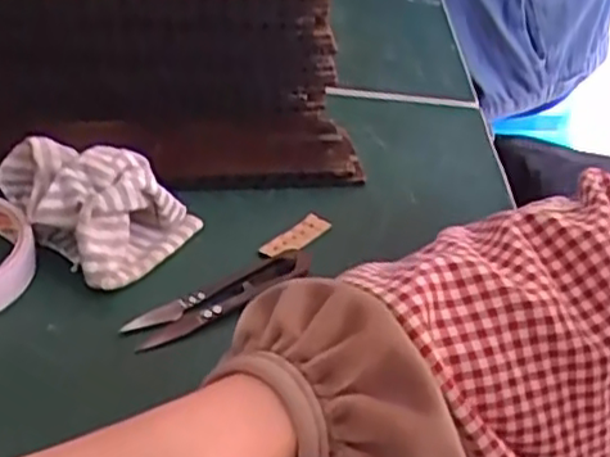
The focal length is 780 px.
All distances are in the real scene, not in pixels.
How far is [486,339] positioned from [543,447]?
0.154 ft

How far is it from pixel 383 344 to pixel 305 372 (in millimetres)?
26

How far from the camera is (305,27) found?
1.631ft

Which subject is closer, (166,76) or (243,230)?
(243,230)

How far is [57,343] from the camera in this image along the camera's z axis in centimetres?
35.8

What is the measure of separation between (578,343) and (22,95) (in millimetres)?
352

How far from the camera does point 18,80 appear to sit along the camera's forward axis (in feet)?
1.546

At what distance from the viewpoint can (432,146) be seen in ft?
1.748

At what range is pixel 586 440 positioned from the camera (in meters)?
0.288

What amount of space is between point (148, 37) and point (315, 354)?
0.310 metres

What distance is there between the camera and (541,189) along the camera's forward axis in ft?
3.361

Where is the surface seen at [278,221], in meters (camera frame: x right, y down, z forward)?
(-0.016, -0.004, 0.459)

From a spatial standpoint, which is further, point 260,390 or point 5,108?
point 5,108

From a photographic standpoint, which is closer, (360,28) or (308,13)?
(308,13)

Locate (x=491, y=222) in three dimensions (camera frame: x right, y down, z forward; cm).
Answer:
(7.8, -0.2, 32.3)

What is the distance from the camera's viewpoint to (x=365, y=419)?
0.750 feet

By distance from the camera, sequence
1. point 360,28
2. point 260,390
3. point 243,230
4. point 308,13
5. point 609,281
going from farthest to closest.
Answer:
point 360,28 → point 308,13 → point 243,230 → point 609,281 → point 260,390

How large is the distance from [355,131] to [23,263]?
238 mm

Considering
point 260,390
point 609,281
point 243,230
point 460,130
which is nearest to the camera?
point 260,390

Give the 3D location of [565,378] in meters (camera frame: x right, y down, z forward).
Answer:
(0.094, 0.054, 0.279)

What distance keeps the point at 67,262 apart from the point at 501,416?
0.233m

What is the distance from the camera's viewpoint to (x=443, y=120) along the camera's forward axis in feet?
1.876

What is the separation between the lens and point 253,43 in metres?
0.501
